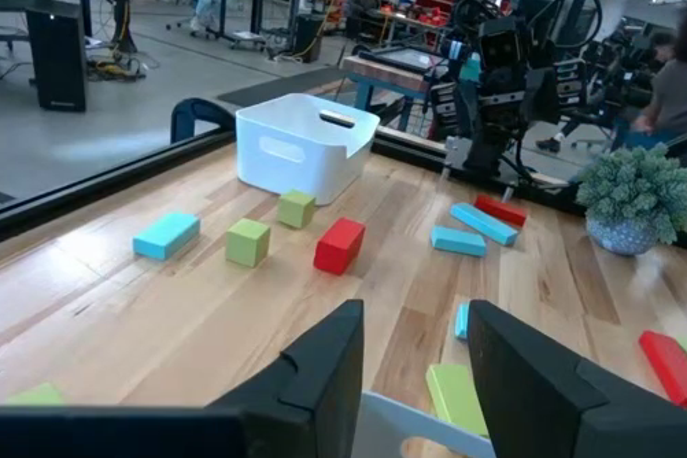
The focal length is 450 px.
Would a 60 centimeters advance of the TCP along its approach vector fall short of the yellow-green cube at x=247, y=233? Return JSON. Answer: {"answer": false}
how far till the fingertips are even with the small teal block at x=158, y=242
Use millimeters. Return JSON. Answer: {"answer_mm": 252}
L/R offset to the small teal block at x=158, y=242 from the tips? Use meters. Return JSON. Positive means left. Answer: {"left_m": 0.199}
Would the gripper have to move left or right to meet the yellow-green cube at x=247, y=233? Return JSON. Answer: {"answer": "left"}
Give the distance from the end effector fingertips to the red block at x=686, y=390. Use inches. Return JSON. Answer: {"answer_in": 13.9}
